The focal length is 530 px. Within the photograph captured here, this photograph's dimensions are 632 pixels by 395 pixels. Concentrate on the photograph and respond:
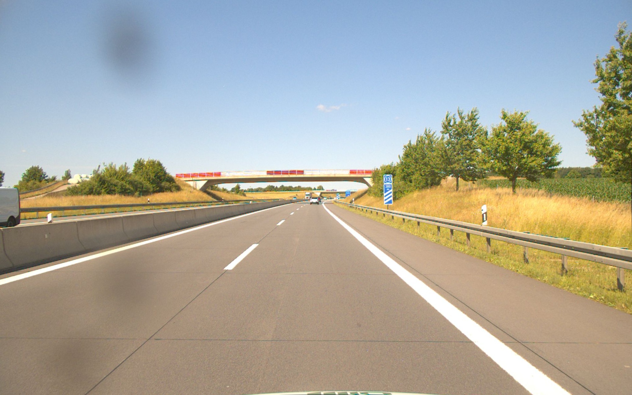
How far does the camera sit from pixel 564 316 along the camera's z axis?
697 cm

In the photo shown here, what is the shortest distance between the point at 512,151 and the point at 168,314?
30683mm

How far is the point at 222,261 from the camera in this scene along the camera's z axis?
12413 mm

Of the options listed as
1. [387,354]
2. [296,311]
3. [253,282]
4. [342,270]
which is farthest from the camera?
[342,270]

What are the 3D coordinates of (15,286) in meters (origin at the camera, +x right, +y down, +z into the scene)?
(-5.17, 1.49, 8.98)

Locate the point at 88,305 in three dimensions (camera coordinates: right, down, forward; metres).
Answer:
(-3.25, 1.48, 7.42)

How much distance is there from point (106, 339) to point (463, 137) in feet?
146

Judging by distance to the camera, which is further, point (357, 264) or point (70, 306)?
point (357, 264)

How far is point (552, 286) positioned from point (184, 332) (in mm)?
6514

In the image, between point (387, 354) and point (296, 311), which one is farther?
point (296, 311)

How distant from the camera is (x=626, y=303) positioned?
763 cm

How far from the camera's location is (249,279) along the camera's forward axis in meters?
9.83

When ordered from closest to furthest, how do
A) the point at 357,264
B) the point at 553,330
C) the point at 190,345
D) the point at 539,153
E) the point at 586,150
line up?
1. the point at 190,345
2. the point at 553,330
3. the point at 357,264
4. the point at 586,150
5. the point at 539,153

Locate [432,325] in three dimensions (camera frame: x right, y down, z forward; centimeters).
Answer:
(133, 150, 637)

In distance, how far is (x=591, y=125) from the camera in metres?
21.8

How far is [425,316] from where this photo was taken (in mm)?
6931

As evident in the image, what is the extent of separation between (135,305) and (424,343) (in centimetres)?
410

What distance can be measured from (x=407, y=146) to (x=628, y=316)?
204 feet

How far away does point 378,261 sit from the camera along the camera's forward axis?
12651 mm

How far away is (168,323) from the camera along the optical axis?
21.0 ft

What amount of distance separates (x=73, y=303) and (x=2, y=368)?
2.90 m

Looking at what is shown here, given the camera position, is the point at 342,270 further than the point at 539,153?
No

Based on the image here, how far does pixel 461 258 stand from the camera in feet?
43.9
